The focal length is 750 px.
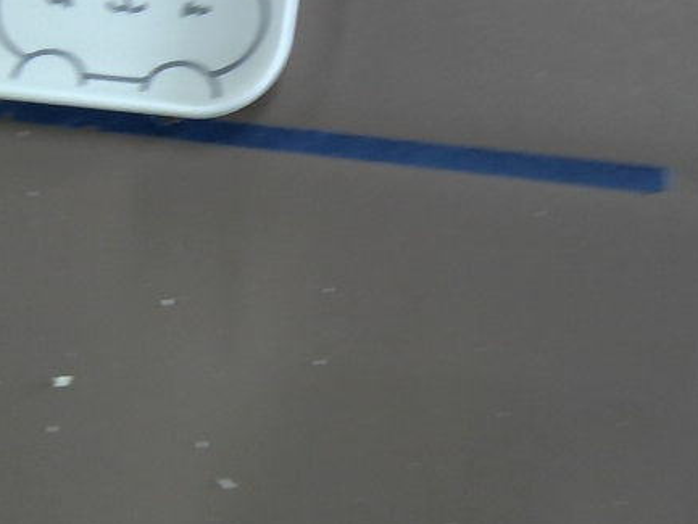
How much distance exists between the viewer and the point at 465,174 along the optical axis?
0.917 ft

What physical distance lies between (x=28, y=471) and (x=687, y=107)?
289mm

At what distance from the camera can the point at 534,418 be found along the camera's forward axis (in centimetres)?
27.2

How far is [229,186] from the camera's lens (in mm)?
293

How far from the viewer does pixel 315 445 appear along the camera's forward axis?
0.28 m

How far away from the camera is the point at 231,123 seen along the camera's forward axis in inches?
11.58

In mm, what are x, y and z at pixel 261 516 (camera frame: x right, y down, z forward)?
(-33, 97, 285)

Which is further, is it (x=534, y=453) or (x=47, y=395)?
(x=47, y=395)

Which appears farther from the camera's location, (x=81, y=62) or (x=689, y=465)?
(x=81, y=62)

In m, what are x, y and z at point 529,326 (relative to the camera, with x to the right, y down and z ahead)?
(0.066, 0.024, 0.273)

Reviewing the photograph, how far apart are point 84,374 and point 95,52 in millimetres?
130

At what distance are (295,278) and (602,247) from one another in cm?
11.4

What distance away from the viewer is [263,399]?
0.29 metres

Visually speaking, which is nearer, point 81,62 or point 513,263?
point 513,263

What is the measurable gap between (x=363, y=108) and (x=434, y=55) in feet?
0.11

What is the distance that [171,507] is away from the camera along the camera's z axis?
29.0 centimetres

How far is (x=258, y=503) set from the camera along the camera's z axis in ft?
0.94

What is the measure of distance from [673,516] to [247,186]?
19.8 cm

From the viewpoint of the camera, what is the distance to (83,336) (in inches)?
11.78

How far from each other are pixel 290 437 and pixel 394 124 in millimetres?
126

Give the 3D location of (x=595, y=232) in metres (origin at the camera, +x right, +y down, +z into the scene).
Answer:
(0.090, -0.011, 0.271)
